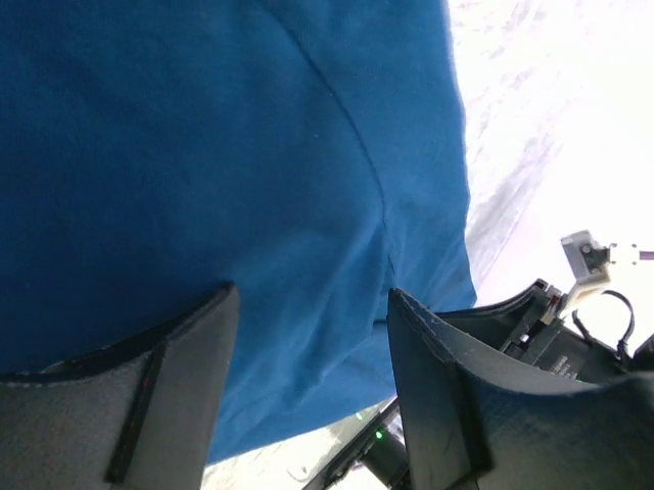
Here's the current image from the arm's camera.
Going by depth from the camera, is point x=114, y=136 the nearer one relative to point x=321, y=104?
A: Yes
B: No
A
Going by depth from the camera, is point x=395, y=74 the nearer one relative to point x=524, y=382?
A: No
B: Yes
A
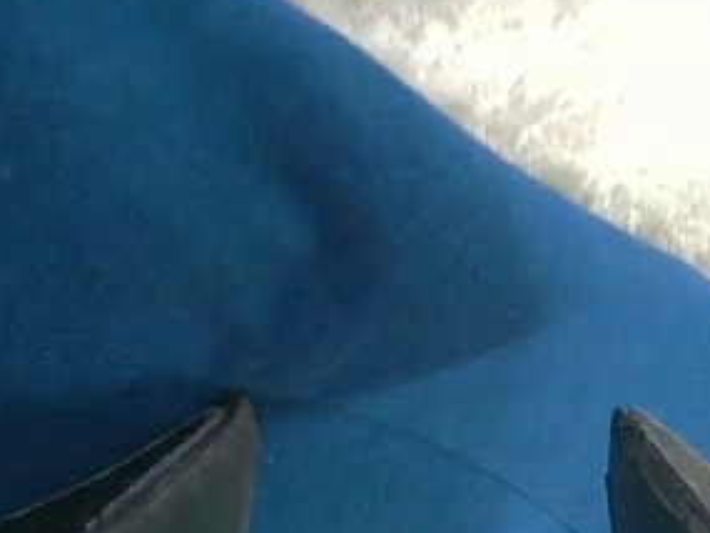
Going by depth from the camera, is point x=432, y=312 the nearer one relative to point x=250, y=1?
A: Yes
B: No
B
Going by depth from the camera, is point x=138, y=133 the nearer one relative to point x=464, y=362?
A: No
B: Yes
B
